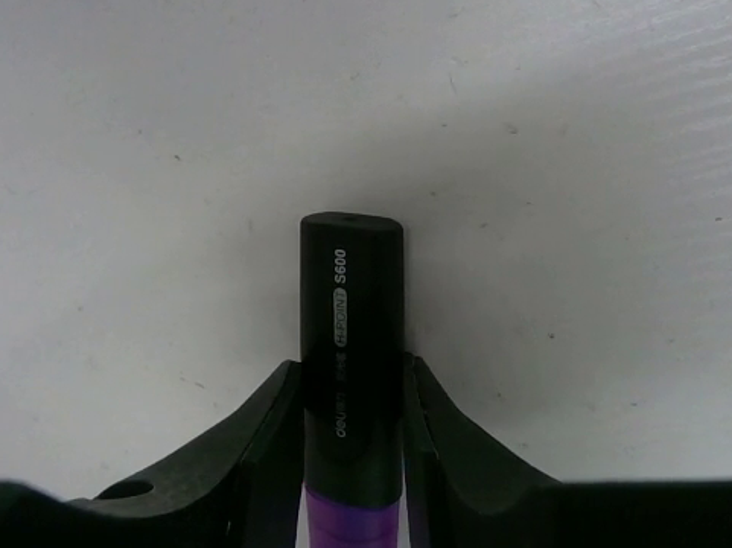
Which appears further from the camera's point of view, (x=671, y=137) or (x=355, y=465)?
(x=355, y=465)

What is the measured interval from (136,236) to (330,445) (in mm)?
77

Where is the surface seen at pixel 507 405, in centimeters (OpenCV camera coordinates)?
(3.5, 3.2, 14.6)

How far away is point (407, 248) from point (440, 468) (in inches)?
2.64

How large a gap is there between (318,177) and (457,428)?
6.9 centimetres

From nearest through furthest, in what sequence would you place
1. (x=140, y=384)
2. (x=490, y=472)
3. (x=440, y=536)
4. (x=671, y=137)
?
(x=440, y=536)
(x=490, y=472)
(x=671, y=137)
(x=140, y=384)

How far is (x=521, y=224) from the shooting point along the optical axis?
12.8 cm

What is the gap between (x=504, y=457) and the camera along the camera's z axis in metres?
0.084

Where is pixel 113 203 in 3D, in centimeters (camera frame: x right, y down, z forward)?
(-6.7, -1.9, 16.2)

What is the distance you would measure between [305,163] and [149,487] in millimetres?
85

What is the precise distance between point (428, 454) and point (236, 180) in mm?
88

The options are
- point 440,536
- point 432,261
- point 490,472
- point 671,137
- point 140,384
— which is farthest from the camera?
point 140,384

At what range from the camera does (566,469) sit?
0.482 feet

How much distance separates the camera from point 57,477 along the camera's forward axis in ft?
0.716

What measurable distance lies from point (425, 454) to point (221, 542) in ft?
0.109

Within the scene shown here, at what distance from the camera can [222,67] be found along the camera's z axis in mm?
137

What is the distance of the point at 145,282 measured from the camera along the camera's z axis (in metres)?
0.169

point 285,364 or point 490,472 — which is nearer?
point 490,472

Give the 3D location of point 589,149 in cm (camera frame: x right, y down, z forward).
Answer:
(4.4, -2.4, 11.9)

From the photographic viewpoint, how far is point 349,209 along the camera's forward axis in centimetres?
14.0

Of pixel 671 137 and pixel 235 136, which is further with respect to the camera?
pixel 235 136

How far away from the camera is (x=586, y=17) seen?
0.362ft

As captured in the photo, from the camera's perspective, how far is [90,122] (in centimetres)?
15.5
